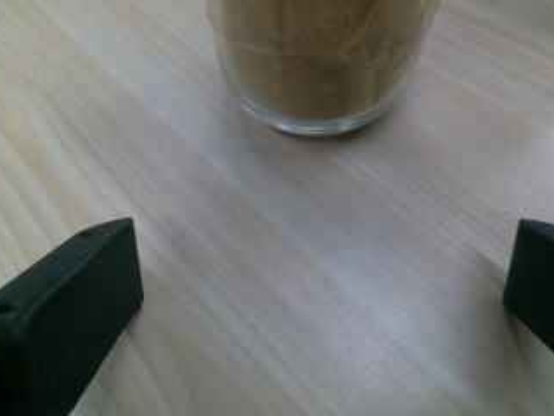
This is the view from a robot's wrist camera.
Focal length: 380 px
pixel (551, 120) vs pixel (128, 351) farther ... pixel (551, 120)
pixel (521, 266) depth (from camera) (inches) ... 2.4
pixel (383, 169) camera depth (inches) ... 3.4
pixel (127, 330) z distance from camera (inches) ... 2.8
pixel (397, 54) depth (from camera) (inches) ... 2.7
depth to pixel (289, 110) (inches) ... 3.1
